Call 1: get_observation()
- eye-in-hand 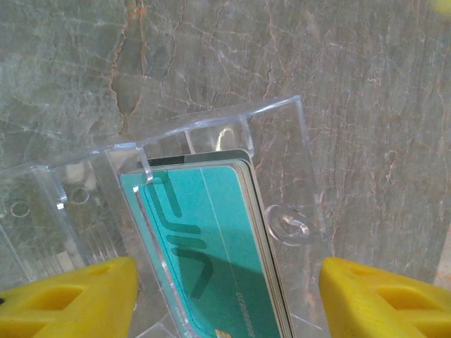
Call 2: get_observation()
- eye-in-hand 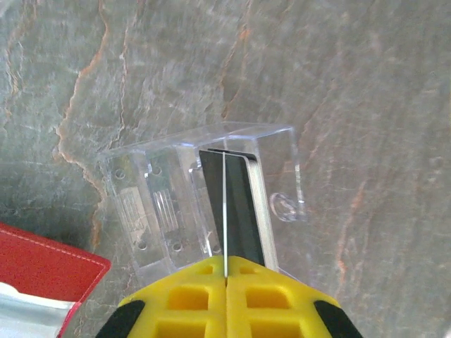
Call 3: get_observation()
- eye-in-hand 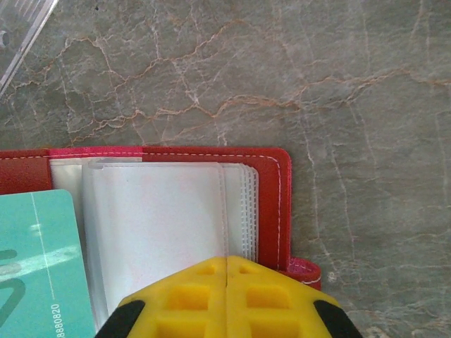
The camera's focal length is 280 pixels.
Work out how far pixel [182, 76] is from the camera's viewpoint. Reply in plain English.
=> About 4.1in.
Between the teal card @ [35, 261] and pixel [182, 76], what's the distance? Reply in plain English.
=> Roughly 3.4in in a straight line.
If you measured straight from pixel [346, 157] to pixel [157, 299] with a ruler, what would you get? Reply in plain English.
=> ~2.8in
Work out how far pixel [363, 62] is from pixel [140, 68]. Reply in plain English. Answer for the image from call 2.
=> ~8.4in
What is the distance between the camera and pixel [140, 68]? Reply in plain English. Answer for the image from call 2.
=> I'd estimate 7.9in.
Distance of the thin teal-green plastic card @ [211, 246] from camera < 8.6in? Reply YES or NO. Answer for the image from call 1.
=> YES
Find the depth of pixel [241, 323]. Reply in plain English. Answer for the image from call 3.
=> 2.2in, roughly.
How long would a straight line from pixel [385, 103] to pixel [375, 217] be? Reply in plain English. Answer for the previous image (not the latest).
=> My estimate is 5.1in.
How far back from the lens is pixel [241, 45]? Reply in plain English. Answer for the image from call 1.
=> It's 7.5in away.
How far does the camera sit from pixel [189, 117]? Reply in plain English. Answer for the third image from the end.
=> Roughly 6.8in from the viewpoint.
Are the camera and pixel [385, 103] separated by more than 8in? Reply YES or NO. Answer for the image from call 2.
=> YES
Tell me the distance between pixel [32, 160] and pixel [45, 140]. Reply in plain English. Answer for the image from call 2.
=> Approximately 0.6in.
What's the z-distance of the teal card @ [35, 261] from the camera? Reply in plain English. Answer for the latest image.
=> About 3.8in.
